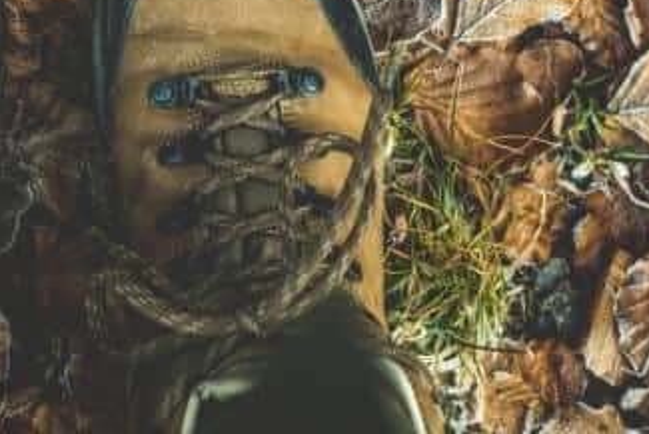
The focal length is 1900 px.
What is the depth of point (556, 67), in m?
0.772
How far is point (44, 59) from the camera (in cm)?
78.2
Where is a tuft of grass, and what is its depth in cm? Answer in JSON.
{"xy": [444, 253], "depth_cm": 77.6}
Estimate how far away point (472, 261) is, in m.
0.775
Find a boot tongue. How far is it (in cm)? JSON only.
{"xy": [246, 195], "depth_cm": 73.4}
